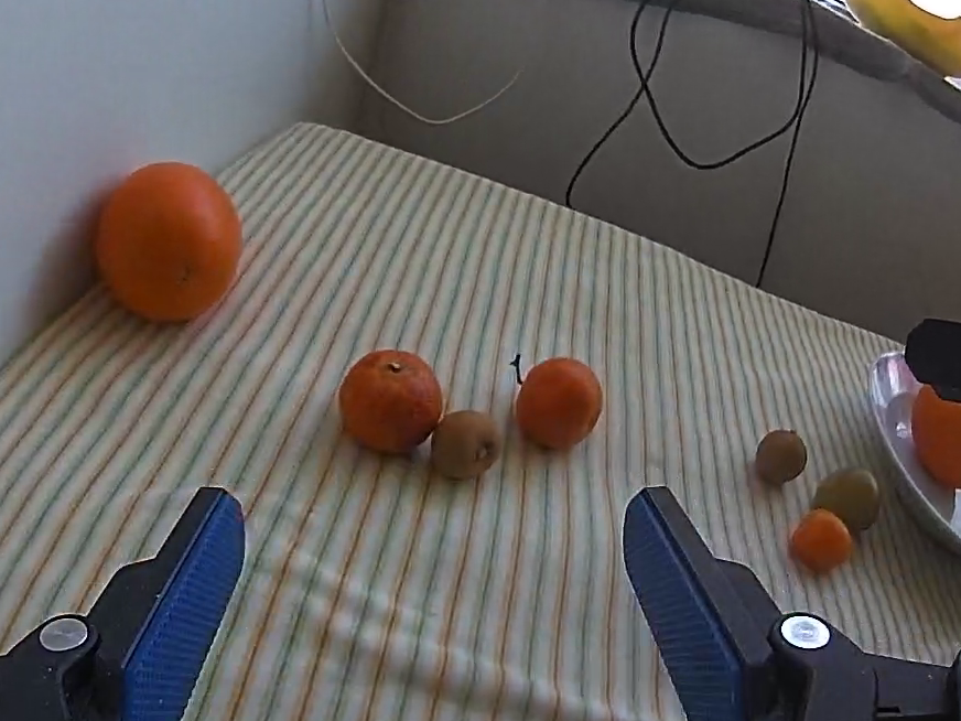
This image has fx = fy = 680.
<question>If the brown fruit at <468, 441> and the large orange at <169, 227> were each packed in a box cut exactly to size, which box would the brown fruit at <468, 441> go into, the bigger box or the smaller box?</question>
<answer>the smaller box</answer>
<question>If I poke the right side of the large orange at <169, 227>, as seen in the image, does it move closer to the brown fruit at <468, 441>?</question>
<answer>no</answer>
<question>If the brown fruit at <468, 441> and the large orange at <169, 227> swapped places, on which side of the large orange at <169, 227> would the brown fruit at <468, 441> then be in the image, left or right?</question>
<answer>left</answer>
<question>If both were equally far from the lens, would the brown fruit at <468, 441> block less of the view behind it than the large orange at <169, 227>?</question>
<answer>yes</answer>
